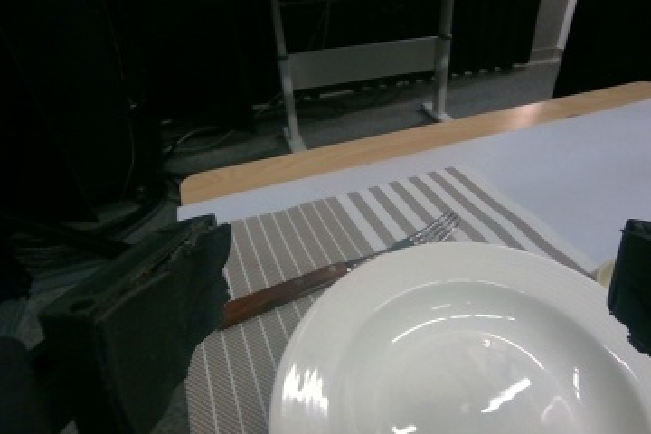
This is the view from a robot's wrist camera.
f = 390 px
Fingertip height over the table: 14.5 centimetres
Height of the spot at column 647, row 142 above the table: 0.0 centimetres
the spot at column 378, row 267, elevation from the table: 3.3 centimetres
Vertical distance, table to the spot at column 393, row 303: 2.4 centimetres
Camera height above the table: 22.1 centimetres
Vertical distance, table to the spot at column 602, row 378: 2.0 centimetres
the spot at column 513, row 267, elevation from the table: 3.2 centimetres
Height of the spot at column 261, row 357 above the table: 0.0 centimetres
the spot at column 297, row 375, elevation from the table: 3.2 centimetres
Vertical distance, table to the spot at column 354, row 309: 2.9 centimetres
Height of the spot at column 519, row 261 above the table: 3.4 centimetres
